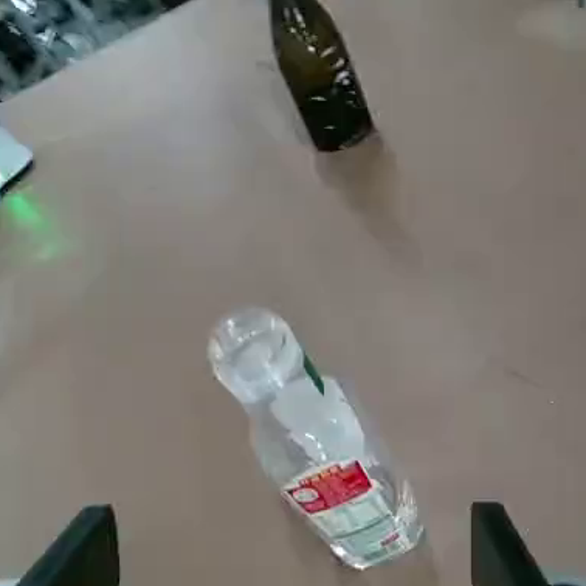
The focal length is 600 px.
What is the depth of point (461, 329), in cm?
49.8
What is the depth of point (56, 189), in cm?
106.2
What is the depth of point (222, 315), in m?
0.627
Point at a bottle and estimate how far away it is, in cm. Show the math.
Pixel: (321, 456)
Opposite edges: (264, 469), (354, 408)
Size in pixels = sqrt((354 - 264)^2 + (469 - 408)^2) = 109 px
Real size: about 5.7 cm
Depth = focal length * real size / size in pixels = 600 * 5.7 / 109 = 31.4 cm
